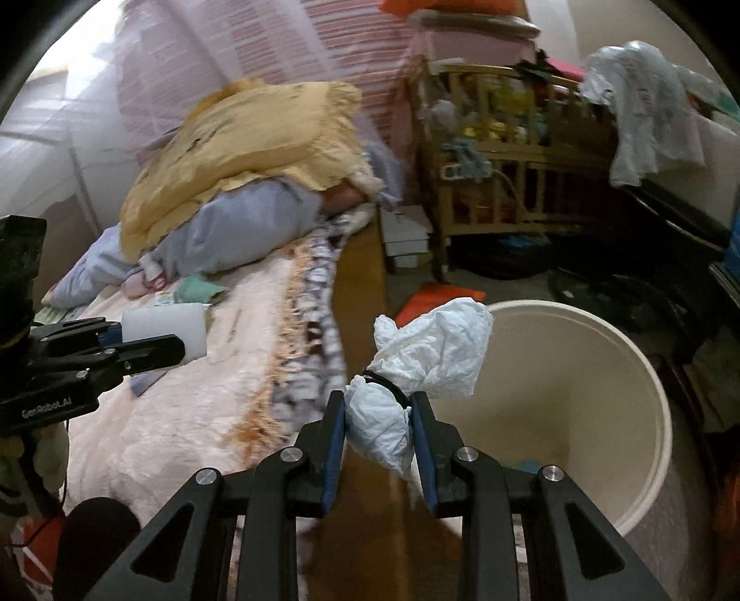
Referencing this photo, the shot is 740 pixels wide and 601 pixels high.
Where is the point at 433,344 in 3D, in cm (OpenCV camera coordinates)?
(2.6, 0.7, 12.3)

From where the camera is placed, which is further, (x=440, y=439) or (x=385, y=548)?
(x=385, y=548)

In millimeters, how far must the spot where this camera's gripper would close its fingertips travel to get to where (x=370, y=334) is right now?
175

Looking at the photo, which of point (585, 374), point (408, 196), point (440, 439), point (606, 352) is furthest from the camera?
point (408, 196)

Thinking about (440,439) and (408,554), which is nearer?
(440,439)

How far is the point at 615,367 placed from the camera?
232 millimetres

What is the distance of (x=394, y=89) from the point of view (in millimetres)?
1078

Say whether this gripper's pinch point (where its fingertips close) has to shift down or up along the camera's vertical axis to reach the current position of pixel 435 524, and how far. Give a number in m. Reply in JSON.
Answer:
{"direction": "down", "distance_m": 0.100}

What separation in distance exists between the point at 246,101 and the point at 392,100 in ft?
3.373

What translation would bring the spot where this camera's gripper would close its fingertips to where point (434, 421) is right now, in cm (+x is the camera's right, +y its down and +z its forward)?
(2.1, -0.3, -3.3)

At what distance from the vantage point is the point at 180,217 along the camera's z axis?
476 millimetres

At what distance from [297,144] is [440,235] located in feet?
2.337

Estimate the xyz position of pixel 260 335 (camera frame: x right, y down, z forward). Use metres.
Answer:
(-0.133, 0.009, 0.322)

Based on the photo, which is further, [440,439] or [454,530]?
[454,530]

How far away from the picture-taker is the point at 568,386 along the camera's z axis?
311 millimetres

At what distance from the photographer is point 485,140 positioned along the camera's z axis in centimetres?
73.1

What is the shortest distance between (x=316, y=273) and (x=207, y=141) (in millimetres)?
399

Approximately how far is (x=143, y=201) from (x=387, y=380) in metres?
0.723

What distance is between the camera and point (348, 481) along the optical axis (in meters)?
0.184

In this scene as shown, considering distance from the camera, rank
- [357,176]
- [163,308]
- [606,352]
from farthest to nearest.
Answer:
[357,176], [606,352], [163,308]

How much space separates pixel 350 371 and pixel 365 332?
0.053m

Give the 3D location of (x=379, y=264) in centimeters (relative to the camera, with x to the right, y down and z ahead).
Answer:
(1.0, -9.2, 41.0)

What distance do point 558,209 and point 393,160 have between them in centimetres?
66.9

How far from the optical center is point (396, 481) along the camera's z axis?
182mm

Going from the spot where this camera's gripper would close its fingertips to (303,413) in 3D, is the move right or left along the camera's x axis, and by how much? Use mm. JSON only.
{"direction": "left", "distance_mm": 56}

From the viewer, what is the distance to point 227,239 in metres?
0.418

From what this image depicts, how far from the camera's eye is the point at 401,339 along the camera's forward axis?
126 millimetres
